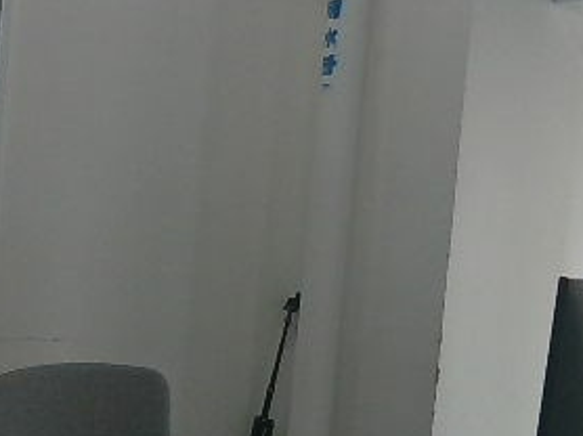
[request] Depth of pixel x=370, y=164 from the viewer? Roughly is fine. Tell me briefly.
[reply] Seen from the camera, pixel x=370, y=164 lies at a depth of 2.7m.
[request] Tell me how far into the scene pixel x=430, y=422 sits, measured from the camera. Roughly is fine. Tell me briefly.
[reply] Seen from the camera, pixel x=430, y=422 lies at a depth of 2.5m.
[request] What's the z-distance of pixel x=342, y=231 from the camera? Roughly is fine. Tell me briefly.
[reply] Relative to the camera, pixel x=342, y=231 sits at a depth of 2.7m.
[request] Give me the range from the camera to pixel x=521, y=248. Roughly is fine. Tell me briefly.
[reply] Pixel x=521, y=248 lies at roughly 2.6m from the camera.
